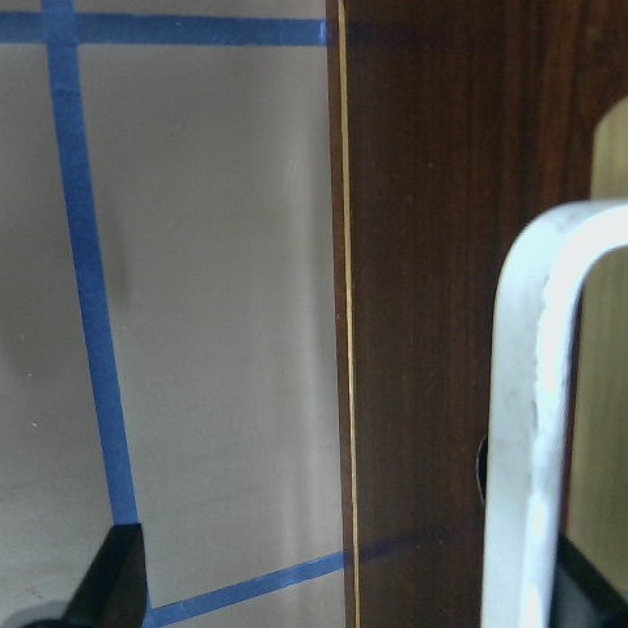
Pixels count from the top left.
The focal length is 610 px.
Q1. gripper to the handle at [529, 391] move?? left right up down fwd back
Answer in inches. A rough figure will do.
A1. 1 inch right; 2 inches up; 1 inch back

